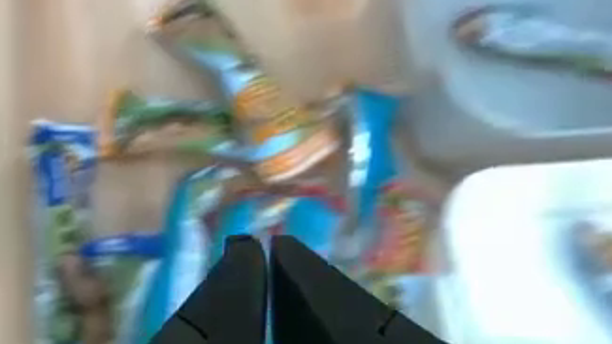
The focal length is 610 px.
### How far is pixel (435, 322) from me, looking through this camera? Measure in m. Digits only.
0.310

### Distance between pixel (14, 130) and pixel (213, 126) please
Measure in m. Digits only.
0.115

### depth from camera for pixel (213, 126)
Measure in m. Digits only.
0.331

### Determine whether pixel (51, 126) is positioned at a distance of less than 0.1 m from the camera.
no

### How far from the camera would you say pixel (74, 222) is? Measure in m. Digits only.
0.295

